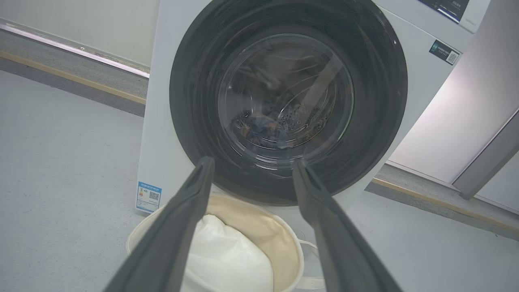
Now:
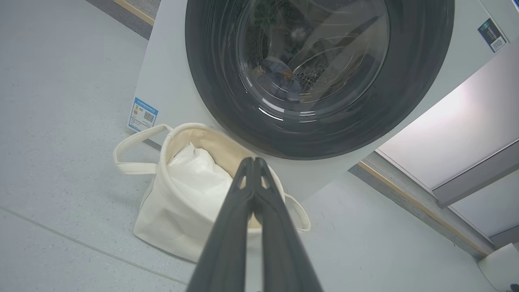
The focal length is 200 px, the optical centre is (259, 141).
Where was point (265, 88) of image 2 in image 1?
[255, 142]
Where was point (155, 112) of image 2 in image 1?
[159, 190]
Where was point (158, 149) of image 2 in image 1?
hidden
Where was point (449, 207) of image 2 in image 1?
[475, 196]
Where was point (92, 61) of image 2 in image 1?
[93, 151]
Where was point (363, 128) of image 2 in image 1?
[355, 160]
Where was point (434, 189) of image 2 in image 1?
[453, 182]
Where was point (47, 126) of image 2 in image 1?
[60, 229]
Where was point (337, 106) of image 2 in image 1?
[326, 144]
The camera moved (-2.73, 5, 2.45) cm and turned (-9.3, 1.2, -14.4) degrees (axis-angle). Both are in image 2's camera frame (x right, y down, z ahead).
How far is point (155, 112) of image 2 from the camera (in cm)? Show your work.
Same point in image 1: (159, 190)
Lens distortion: small
Without the rotation = (159, 190) rotated by (9.3, -1.2, 14.4) degrees = (150, 131)
Shift in y = 131 - 112 = 19 px
Pixels from centre = 131 - 141 = -10 px
Depth = (focal length · move down - pixels from centre · move ahead) / shift = (200 · 5 - (-10) · 2.45) / 19 = (1000 - (-24.5)) / 19 = 1024.5 / 19 = 53.9 cm
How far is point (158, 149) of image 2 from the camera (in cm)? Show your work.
Same point in image 1: hidden, so can't triangulate
Depth by eye ≈ 62.9 cm
